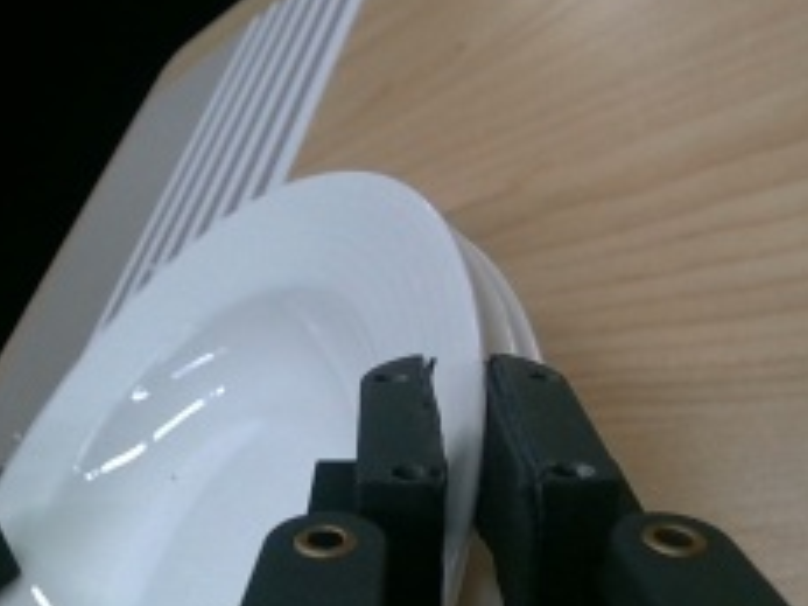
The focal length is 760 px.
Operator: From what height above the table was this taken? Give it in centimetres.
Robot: 13 centimetres
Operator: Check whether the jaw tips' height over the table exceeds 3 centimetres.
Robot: yep
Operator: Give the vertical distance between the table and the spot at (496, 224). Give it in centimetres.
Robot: 0 centimetres
